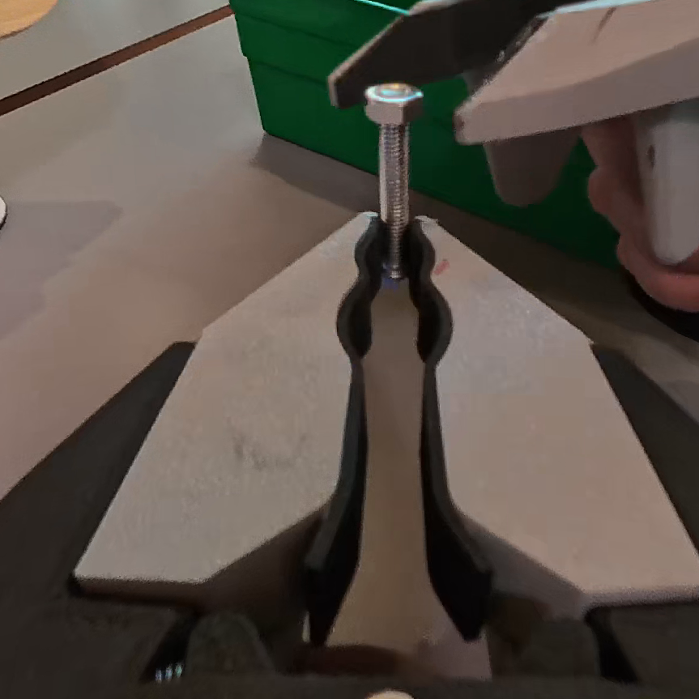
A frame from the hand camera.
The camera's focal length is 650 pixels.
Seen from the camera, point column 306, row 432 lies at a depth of 3.3 inches.
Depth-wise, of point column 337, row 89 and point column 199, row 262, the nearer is point column 337, row 89.
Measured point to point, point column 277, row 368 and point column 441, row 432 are 1.0 inches apart.
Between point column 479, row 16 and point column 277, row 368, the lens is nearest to point column 277, row 368.
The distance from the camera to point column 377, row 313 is 11.6 inches.
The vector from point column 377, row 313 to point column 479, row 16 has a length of 6.8 inches.
